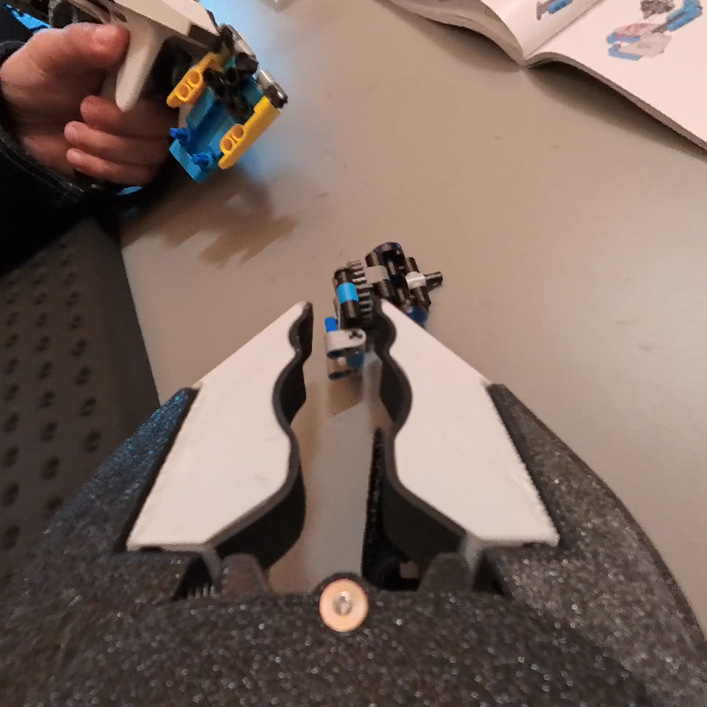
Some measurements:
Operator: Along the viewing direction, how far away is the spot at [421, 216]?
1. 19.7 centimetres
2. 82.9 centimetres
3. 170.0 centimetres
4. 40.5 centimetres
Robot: 1.
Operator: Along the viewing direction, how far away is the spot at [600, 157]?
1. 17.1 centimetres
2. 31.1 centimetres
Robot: 1.
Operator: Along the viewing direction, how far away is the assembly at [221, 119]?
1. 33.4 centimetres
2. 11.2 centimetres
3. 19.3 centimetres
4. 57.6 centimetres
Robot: 3.
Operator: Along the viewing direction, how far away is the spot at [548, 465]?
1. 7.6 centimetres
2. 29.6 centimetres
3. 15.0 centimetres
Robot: 1.
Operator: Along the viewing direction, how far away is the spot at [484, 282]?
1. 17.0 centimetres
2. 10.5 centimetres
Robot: 1.
